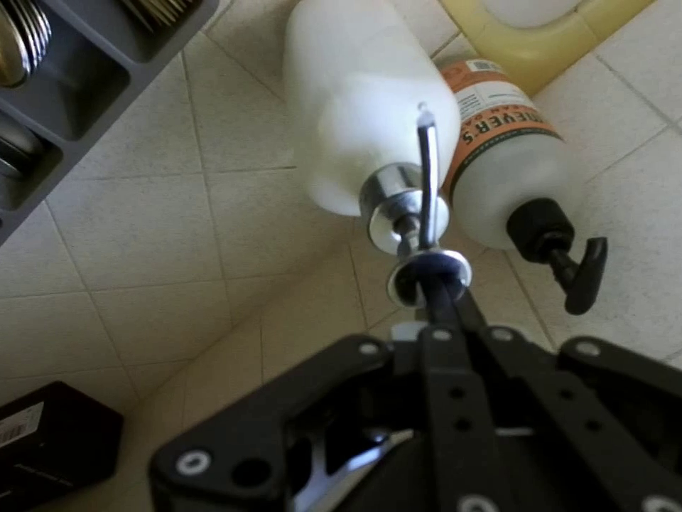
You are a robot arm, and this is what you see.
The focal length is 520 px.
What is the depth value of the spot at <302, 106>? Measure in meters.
0.211 meters
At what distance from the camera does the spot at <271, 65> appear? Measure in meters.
0.314 meters
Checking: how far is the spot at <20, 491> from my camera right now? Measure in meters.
0.486 meters
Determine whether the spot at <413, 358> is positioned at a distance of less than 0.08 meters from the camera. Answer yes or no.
No
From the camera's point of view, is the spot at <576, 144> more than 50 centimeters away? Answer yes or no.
No
